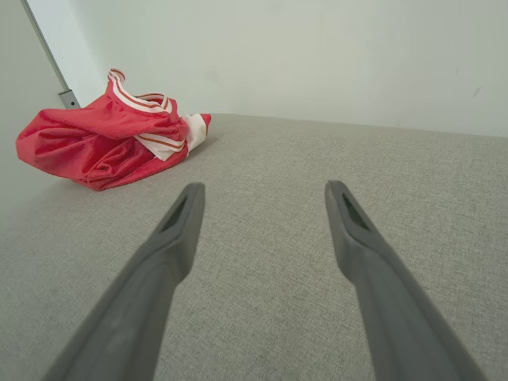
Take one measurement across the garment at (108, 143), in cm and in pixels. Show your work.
Actual span: about 13.5 cm
Endpoints: (87, 187), (132, 95)
Apparent span = sqrt((132 - 87)^2 + (187 - 95)^2) = 102 px
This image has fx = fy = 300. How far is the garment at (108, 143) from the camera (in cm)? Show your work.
Distance from the camera = focal length * actual span / apparent span = 300 * 13.5 / 102 = 39.7 cm
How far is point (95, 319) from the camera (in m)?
0.062
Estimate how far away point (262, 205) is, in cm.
29.4
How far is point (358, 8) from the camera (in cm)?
53.1
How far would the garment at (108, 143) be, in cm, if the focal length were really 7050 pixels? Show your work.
Distance from the camera = focal length * actual span / apparent span = 7050 * 13.5 / 102 = 933.1 cm
